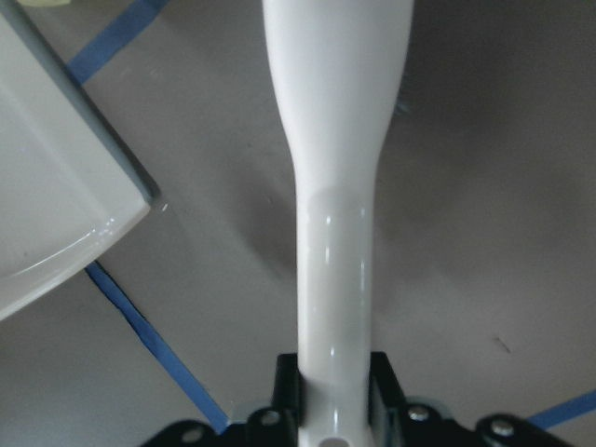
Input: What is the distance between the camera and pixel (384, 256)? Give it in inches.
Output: 7.1
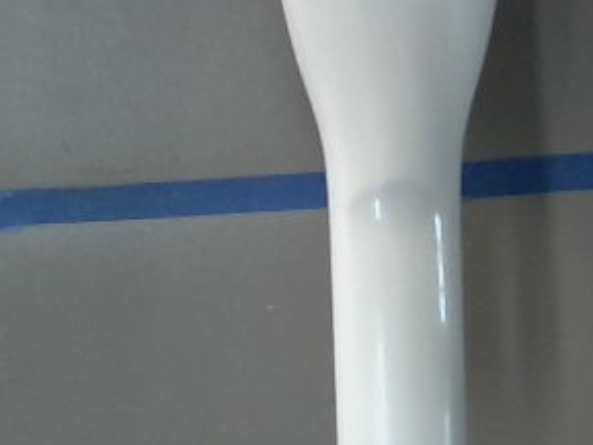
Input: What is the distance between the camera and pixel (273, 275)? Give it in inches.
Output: 9.4
